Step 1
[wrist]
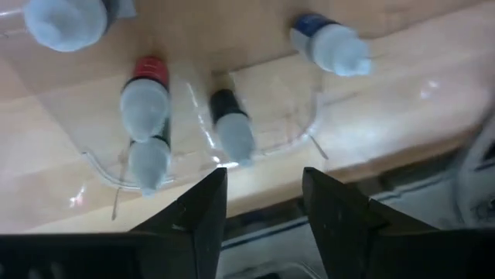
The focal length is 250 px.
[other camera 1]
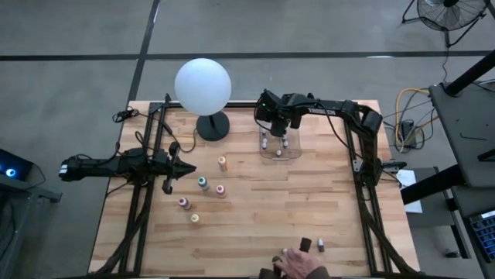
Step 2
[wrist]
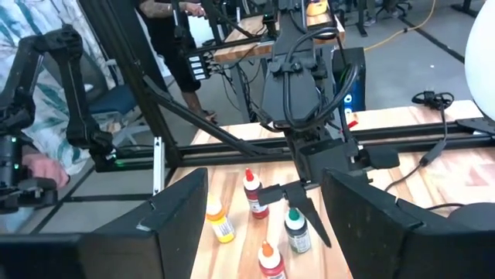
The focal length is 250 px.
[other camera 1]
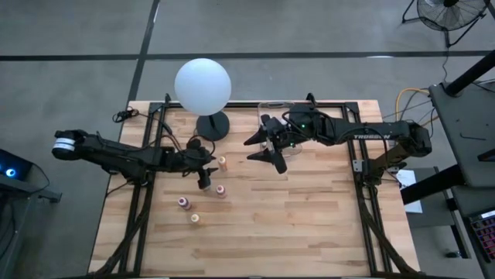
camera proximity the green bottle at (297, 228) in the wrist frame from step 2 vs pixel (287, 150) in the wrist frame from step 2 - The green bottle at (297, 228) in the wrist frame from step 2.
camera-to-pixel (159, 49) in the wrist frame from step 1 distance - 0.118 m.
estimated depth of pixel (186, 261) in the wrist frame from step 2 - 0.078 m.
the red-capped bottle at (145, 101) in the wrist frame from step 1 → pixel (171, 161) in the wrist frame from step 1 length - 0.073 m.
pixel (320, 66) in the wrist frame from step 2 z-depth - 0.328 m.
